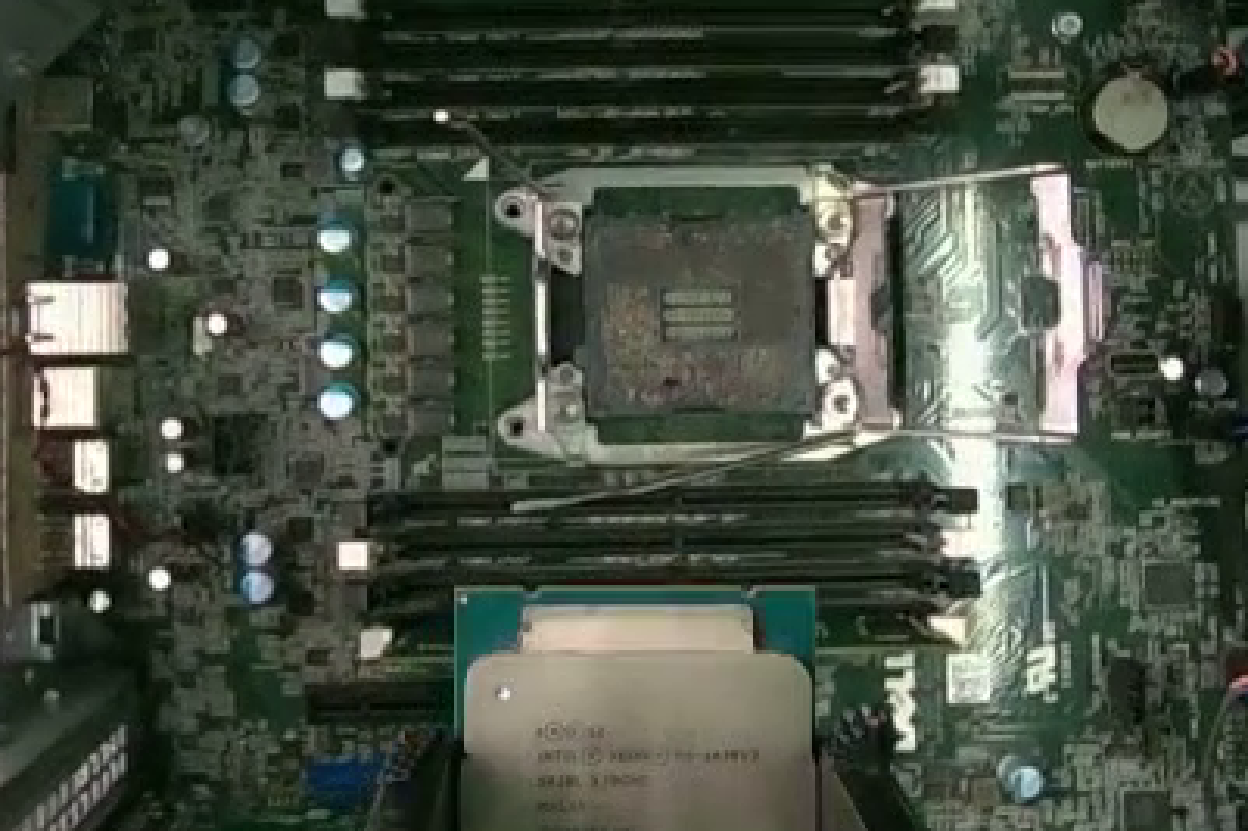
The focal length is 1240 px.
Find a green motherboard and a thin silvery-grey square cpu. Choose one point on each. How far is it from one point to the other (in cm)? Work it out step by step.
Green motherboard: pixel (403, 390), depth ≈ 31.6 cm
Thin silvery-grey square cpu: pixel (639, 785), depth ≈ 14.9 cm
Offset across the image ≈ 6.1 cm
Depth offset = 31.6 − 14.9 = 16.7 cm
Straight-line distance = √(offset across the image² + depth offset²) = √(6.1² + 16.7²) = 17.8 cm
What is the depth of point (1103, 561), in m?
0.320
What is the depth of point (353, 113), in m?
0.304
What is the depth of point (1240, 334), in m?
0.319
